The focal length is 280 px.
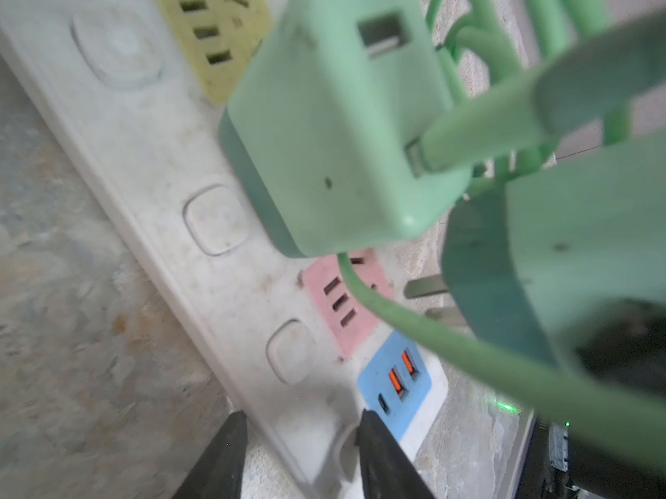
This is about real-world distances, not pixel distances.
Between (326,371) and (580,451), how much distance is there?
1.021 ft

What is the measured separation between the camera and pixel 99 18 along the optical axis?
0.062m

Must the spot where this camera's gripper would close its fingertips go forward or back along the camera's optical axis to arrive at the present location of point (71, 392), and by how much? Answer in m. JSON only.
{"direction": "back", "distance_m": 0.021}

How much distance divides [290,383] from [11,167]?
0.095 metres

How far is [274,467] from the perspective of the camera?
10.6cm

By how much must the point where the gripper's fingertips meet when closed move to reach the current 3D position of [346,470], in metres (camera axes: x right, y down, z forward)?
(0.017, 0.013, 0.001)

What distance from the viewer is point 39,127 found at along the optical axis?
0.071 m

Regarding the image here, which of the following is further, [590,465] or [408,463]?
[590,465]

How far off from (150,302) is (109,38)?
0.067m

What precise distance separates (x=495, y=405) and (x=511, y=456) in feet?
0.161

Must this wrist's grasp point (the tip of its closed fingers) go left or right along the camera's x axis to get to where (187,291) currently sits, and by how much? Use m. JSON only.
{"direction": "left", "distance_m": 0.025}

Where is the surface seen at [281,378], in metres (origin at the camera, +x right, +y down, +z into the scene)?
(-0.016, 0.036, 0.080)

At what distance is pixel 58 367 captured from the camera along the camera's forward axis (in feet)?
0.223

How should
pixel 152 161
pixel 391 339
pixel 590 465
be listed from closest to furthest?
pixel 152 161, pixel 391 339, pixel 590 465

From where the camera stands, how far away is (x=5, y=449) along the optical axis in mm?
59

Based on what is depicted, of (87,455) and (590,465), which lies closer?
(87,455)

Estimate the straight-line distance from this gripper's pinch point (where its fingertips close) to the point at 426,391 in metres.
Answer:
0.061

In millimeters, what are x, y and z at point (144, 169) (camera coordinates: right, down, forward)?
(-46, -18, 64)

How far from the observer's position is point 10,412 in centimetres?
6.1

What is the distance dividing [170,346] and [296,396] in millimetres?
45

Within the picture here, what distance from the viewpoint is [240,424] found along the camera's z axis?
0.082 metres

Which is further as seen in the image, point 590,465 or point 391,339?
point 590,465

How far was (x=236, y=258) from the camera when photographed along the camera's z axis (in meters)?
0.075

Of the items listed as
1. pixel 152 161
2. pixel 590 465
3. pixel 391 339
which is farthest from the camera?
pixel 590 465

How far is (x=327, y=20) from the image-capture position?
43 mm

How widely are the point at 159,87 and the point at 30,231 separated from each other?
0.051 meters

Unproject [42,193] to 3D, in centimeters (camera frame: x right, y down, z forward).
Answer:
(-8.2, -1.5, 7.0)
